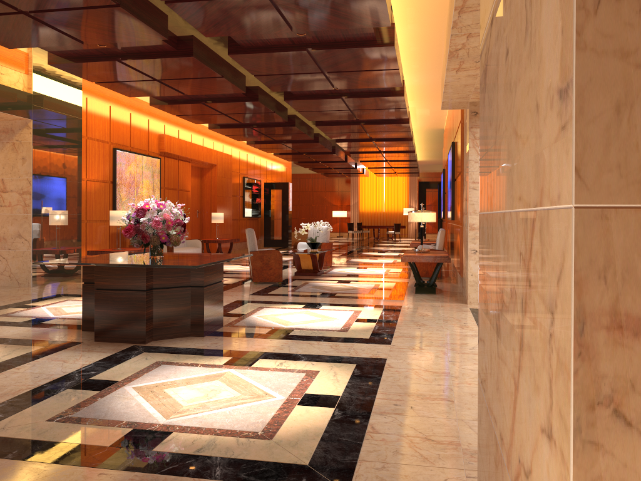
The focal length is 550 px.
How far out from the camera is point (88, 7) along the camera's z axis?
18.6ft

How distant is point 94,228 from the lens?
10.9m

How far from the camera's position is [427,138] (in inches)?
828

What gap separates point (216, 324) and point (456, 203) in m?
5.35

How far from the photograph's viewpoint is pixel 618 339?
0.71 metres

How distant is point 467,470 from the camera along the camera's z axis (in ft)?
8.50

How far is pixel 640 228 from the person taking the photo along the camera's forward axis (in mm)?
703

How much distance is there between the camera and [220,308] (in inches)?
229

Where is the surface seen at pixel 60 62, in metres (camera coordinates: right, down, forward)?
(-3.61, -2.17, 7.70)

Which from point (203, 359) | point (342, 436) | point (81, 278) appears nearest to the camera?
point (342, 436)

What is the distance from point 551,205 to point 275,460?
227cm

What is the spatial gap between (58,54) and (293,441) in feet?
22.0

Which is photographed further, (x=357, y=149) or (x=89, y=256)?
(x=357, y=149)

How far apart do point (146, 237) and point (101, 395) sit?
216 cm

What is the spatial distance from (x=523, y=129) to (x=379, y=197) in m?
31.2

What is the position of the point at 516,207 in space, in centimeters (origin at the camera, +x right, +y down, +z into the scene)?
(41, -2, 117)

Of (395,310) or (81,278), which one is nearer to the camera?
(395,310)

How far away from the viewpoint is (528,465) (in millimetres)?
1014

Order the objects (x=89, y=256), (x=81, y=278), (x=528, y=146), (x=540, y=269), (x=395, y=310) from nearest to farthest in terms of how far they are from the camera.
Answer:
(x=540, y=269), (x=528, y=146), (x=89, y=256), (x=395, y=310), (x=81, y=278)

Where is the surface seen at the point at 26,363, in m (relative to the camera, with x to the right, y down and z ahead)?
(-2.33, 1.15, 4.40)

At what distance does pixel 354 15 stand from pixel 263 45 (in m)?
1.72

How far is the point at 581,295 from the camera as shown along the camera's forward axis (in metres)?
0.72

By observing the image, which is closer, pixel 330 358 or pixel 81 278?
pixel 330 358
